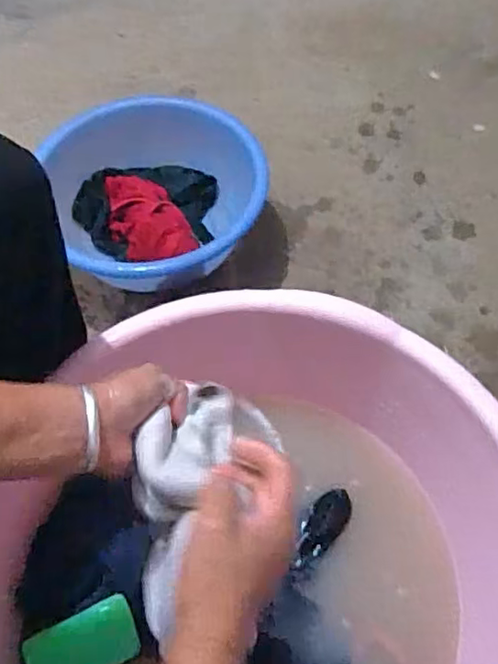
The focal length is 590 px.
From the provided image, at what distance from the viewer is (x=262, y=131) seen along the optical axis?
42.71 inches

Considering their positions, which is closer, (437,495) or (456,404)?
(456,404)

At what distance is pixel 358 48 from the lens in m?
1.24

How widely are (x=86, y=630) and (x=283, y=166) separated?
791 mm

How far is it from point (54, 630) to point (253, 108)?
0.93 meters

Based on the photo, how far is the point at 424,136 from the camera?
110.5cm

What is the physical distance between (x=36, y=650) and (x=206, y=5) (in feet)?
4.16

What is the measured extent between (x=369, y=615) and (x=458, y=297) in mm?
496

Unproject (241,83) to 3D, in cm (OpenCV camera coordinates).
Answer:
(-1.5, -50.0, 117.9)

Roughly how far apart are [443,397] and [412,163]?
1.872ft

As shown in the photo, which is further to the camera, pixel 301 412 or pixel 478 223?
pixel 478 223

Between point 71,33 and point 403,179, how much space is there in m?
0.80

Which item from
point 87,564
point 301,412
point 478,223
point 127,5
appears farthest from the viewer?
point 127,5

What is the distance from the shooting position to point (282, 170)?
1.04 meters

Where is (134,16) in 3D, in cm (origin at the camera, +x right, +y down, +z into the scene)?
(-25.3, -69.8, 129.4)

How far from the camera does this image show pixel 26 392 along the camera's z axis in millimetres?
395

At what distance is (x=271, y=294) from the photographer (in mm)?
677

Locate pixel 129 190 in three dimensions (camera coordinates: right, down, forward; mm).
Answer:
(-191, -228, 940)

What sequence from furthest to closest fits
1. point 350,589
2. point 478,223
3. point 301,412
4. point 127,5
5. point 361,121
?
point 127,5 > point 361,121 > point 478,223 > point 301,412 > point 350,589

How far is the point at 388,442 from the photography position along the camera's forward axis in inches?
29.30

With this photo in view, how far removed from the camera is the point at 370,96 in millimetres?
1169

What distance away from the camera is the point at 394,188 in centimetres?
104.4

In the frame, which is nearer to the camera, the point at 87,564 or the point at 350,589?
the point at 87,564
